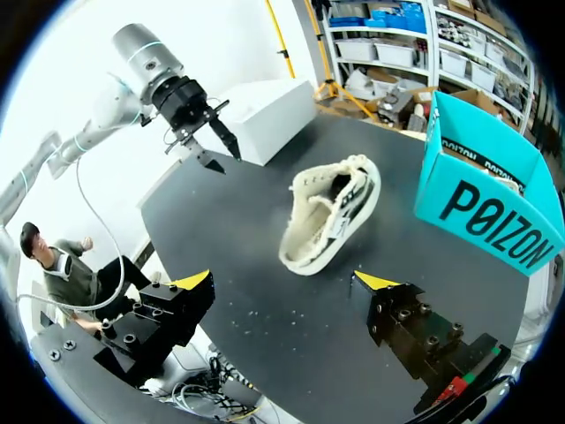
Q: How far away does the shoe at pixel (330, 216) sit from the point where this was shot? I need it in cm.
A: Approximately 26.1 centimeters.
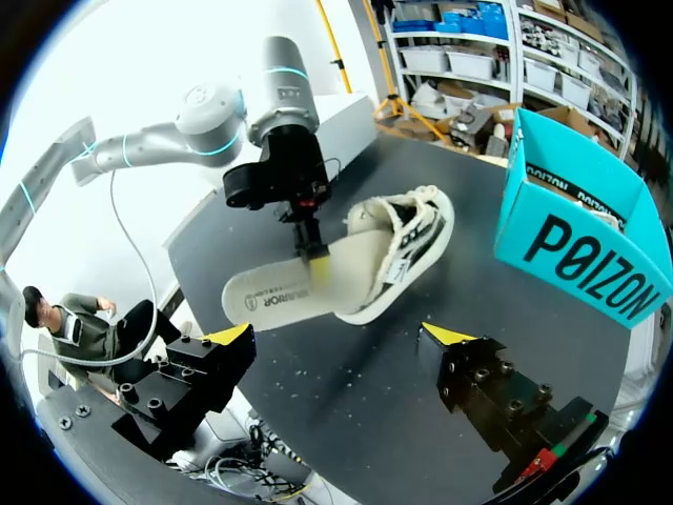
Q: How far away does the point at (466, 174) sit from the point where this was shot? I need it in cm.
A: Approximately 40.8 centimeters.
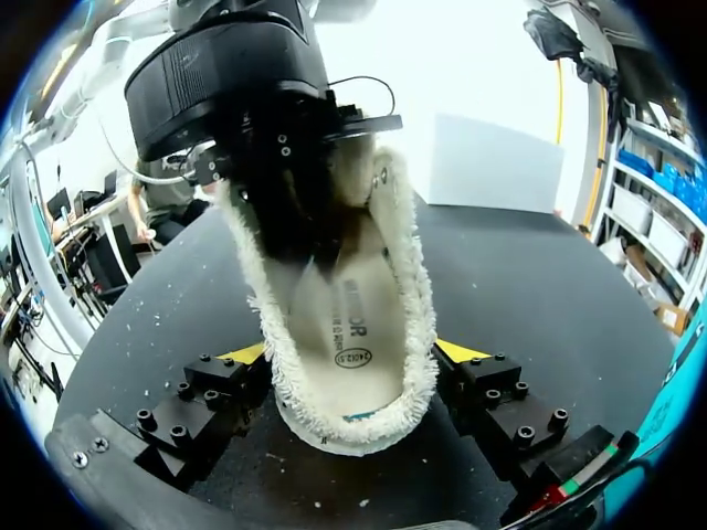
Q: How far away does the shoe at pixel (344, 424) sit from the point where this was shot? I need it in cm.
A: Approximately 7.4 centimeters.
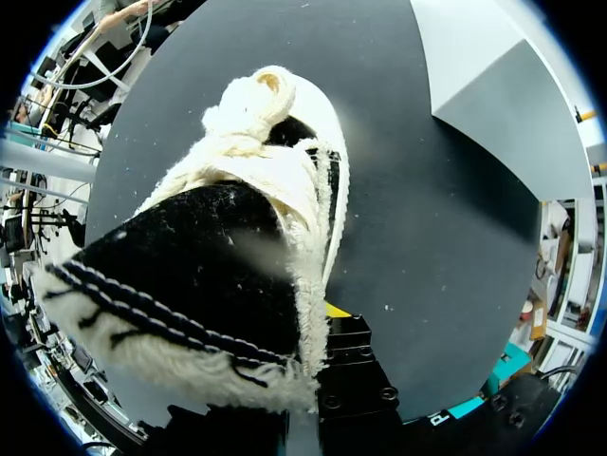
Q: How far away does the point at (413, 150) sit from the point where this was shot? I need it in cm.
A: Approximately 15.0 centimeters.
